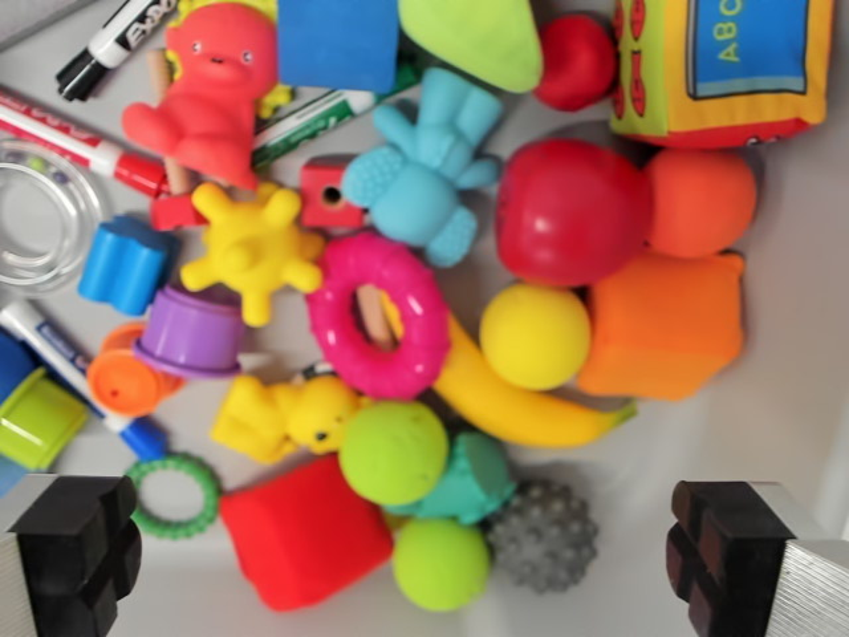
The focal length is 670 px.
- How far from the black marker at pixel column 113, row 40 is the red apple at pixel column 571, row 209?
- 23.7 cm.
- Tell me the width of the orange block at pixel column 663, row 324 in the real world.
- 8.3 cm.
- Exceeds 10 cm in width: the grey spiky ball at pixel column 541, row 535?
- No.
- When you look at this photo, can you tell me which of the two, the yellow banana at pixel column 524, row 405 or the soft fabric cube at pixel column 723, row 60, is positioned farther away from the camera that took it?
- The yellow banana.
